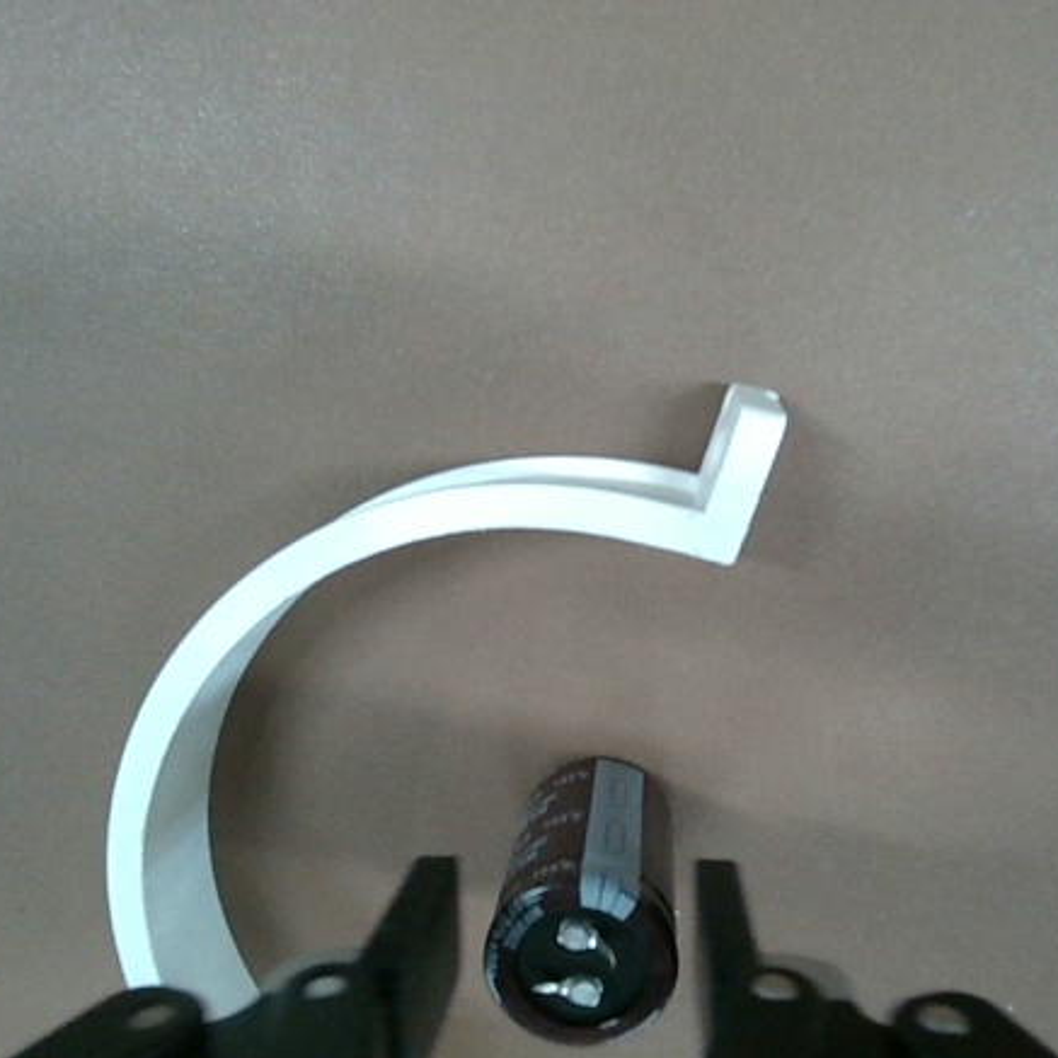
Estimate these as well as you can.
Question: What does the small dark cylindrical capacitor measure across?
1: 0.09m
2: 0.03m
3: 0.05m
Answer: 2

Question: how long is the thing, the small dark cylindrical capacitor
1: 0.07m
2: 0.10m
3: 0.03m
4: 0.05m
Answer: 4

